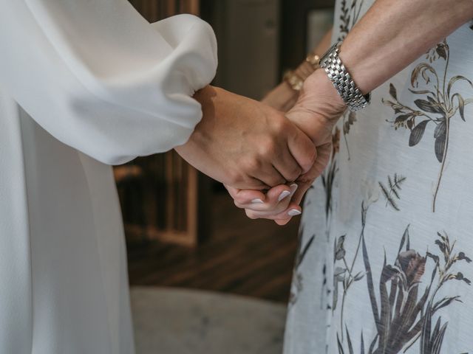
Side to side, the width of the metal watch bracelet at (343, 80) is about 1.7 centimeters.
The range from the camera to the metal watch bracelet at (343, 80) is 81.1 centimeters.
